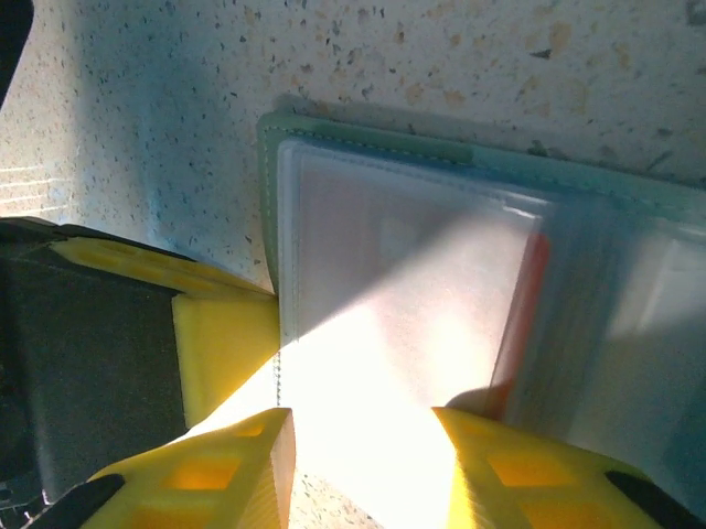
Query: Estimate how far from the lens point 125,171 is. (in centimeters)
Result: 19.0
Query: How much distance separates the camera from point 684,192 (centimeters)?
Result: 6.2
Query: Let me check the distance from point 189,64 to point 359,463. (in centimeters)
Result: 12.9
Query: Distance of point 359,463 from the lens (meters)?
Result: 0.116
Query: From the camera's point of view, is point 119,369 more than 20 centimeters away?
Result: no
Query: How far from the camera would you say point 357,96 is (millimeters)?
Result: 95
